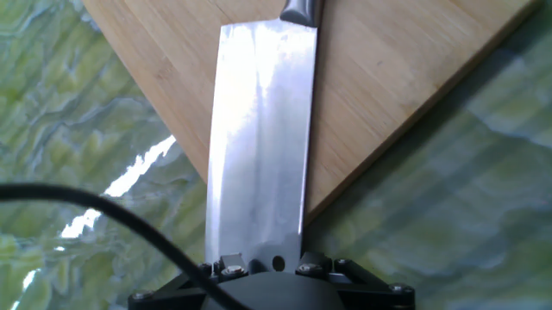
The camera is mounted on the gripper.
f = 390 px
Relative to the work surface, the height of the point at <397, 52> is 1.7cm.
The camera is 24.9cm above the work surface.
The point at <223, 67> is 2.6cm above the work surface.
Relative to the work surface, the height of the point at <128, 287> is 0.0cm.
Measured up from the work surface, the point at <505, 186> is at 0.0cm.
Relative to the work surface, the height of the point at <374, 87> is 1.7cm.
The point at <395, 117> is 1.7cm above the work surface.
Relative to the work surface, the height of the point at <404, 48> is 1.7cm.
